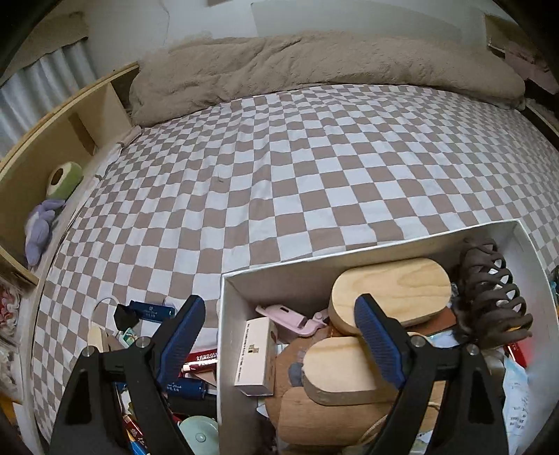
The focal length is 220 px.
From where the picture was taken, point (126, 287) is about 26.8 cm away.
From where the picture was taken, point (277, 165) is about 36.4 cm away.
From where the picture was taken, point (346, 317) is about 11.1 cm away.
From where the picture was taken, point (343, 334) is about 12.3 cm away.
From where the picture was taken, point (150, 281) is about 27.4 cm away.
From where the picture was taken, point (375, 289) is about 11.8 cm away.
